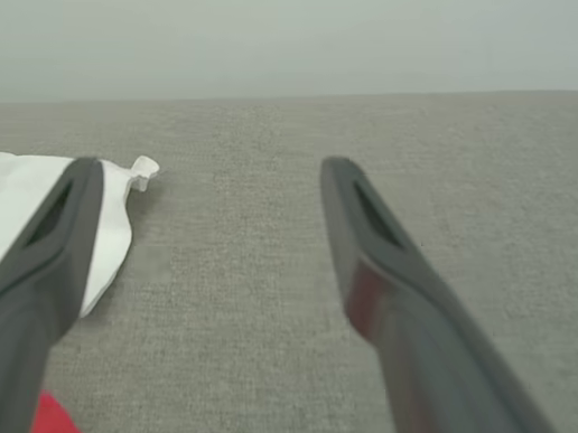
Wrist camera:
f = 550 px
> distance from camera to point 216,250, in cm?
~27.2 cm
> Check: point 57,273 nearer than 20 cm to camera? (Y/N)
Y
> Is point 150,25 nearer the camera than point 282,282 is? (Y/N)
N
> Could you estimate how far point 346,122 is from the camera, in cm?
~39.0 cm
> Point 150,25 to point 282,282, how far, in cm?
~39.3 cm
